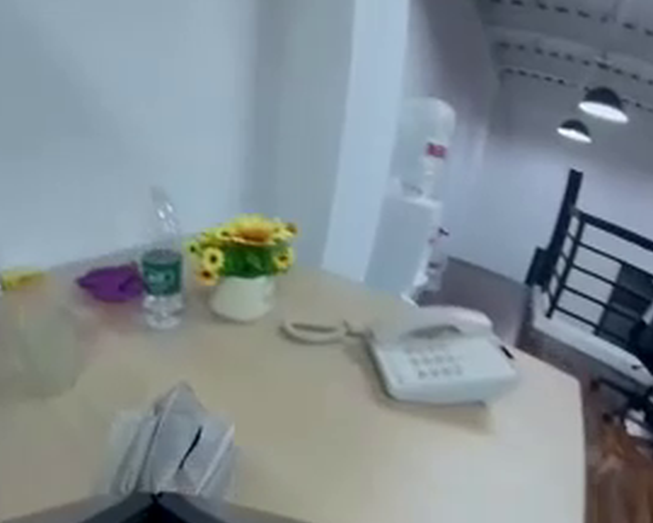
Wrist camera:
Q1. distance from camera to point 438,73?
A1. ~347.7 centimeters

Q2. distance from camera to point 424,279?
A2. ~214.5 centimeters

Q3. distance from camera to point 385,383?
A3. ~54.1 centimeters

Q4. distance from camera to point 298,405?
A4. ~46.5 centimeters

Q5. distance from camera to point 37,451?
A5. ~26.0 centimeters

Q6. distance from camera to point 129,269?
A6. ~62.6 centimeters

